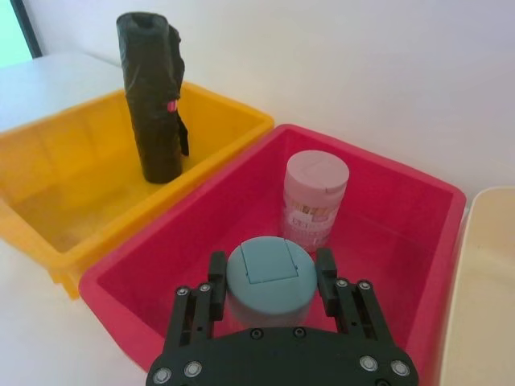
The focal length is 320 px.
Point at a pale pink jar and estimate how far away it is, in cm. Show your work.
Location: (315, 201)
Edges: (283, 192), (339, 206)
Size in pixels = √((339 − 283)² + (206 − 192)²) = 58 px
Actual size ≈ 4.5 cm
Distance = focal length × actual size ÷ size in pixels = 320 × 4.5 ÷ 58 = 24.8 cm
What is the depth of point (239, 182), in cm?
27.8
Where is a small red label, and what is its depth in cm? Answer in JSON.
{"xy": [170, 108], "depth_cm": 29.4}
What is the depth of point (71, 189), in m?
0.33
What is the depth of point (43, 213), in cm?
30.3
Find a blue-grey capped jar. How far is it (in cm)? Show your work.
Location: (270, 284)
Edges: (228, 283), (316, 279)
Size in pixels = √((316 − 228)² + (283 − 279)²) = 88 px
Actual size ≈ 4.5 cm
Distance = focal length × actual size ÷ size in pixels = 320 × 4.5 ÷ 88 = 16.4 cm
